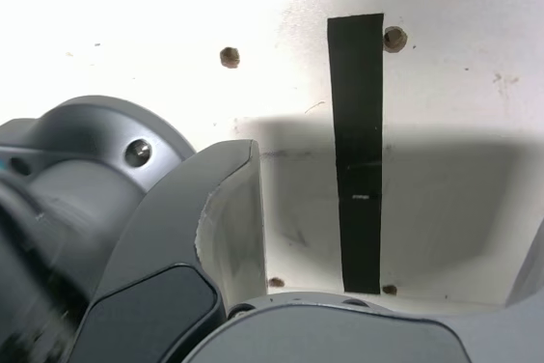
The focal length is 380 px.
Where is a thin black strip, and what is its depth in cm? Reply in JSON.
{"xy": [353, 36], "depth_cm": 14.0}
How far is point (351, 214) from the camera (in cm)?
18.6
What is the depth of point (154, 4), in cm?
15.1
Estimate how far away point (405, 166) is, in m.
0.165
